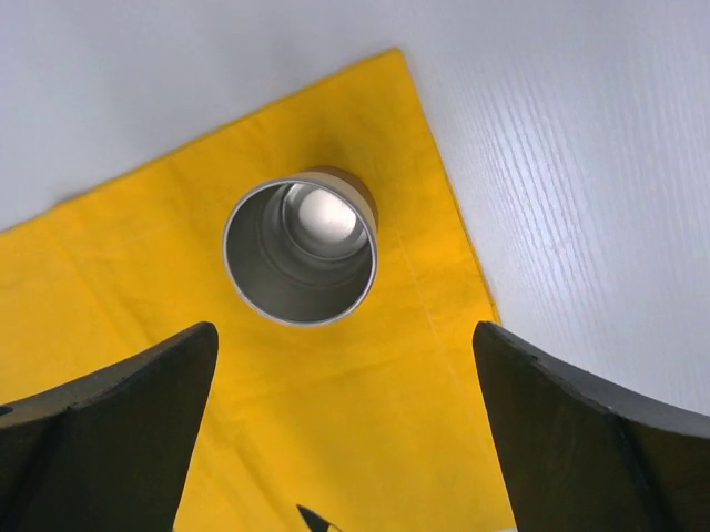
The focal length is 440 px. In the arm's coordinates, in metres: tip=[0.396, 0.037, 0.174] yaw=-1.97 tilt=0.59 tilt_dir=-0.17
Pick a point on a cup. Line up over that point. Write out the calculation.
Cup: pixel (298, 251)
Spot straight below the gripper: (367, 268)
Offset right in the image ≈ -0.056 m
Offset up in the image ≈ -0.014 m (measured in the arm's xy plane; from this camera angle, the point appears above the landing spot)
Image right, in the arm's axes = (cos(yaw), sin(yaw)) = (cos(-1.97), sin(-1.97)) = (-0.389, -0.921)
Image up, in the arm's axes = (-sin(yaw), cos(yaw)) = (0.921, -0.389)
Move = offset right × image right + offset up × image up = -0.056 × (-0.389, -0.921) + (-0.014) × (0.921, -0.389) = (0.009, 0.057) m
Goal = tip + move = (0.396, 0.037) + (0.009, 0.057) = (0.405, 0.094) m
Length of the move = √(0.009² + 0.057²) = 0.058 m
Already lined up (within 0.02 m)? 0.058 ≥ 0.02, so no
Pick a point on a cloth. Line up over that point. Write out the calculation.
Cloth: pixel (222, 432)
Spot straight below the gripper: (367, 268)
Offset right in the image ≈ -0.131 m
Offset up in the image ≈ -0.179 m
Image right, in the arm's axes = (cos(yaw), sin(yaw)) = (cos(-1.97), sin(-1.97)) = (-0.389, -0.921)
Image up, in the arm's axes = (-sin(yaw), cos(yaw)) = (0.921, -0.389)
Move = offset right × image right + offset up × image up = -0.131 × (-0.389, -0.921) + (-0.179) × (0.921, -0.389) = (-0.114, 0.190) m
Goal = tip + move = (0.396, 0.037) + (-0.114, 0.190) = (0.282, 0.227) m
Length of the move = √((-0.114)² + 0.190²) = 0.222 m
Already lined up (within 0.02 m)? 0.222 ≥ 0.02, so no
